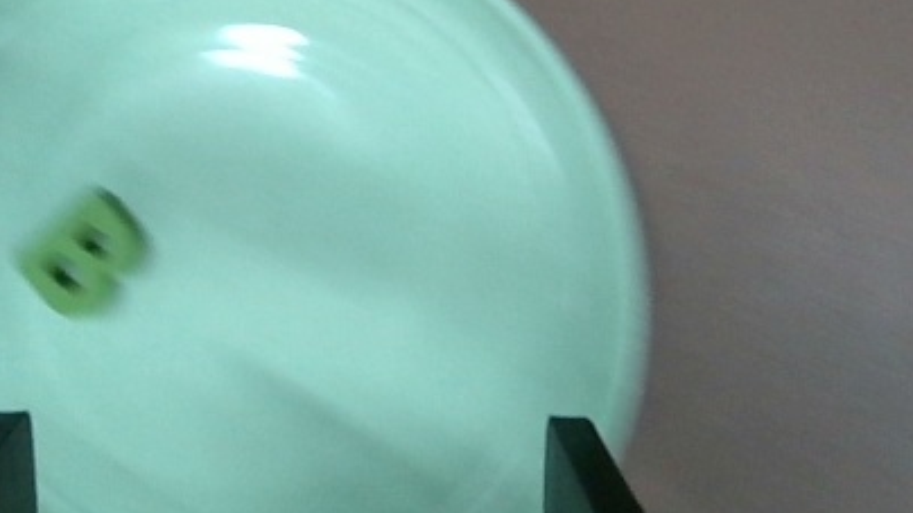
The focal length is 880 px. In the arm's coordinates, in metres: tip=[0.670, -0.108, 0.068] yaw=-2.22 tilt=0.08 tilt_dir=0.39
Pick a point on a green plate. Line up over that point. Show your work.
Green plate: pixel (378, 270)
Spot straight below the gripper: (323, 357)
Error right in the image ≈ 0.015 m
Error up in the image ≈ 0.024 m
Image right, in the arm's axes = (cos(yaw), sin(yaw)) = (cos(-2.22), sin(-2.22)) = (-0.605, -0.797)
Image up, in the arm's axes = (-sin(yaw), cos(yaw)) = (0.797, -0.605)
Move = error right * image right + error up * image up = 0.015 * (-0.605, -0.797) + 0.024 * (0.797, -0.605) = (0.010, -0.026) m
New position = tip + move = (0.670, -0.108) + (0.010, -0.026) = (0.680, -0.134) m
Length of the move = sqrt(0.010^2 + (-0.026)^2) = 0.028 m
Lined up to begin with (within 0.02 m)? 0.028 >= 0.02, so no
